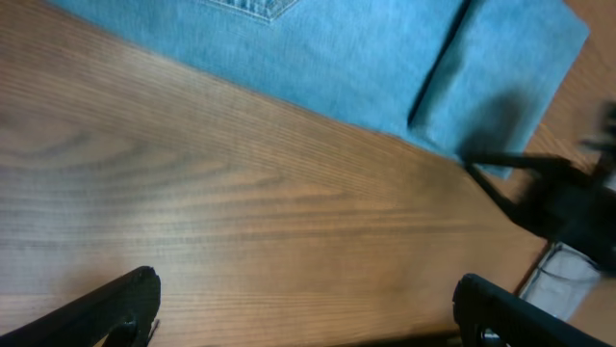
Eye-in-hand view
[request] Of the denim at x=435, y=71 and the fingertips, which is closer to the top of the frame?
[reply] the denim at x=435, y=71
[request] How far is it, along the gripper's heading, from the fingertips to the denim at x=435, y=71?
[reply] 23.4 centimeters
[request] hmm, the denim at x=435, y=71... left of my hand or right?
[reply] right
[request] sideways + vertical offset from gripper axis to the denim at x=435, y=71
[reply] right by 11.9 centimeters and up by 3.0 centimeters
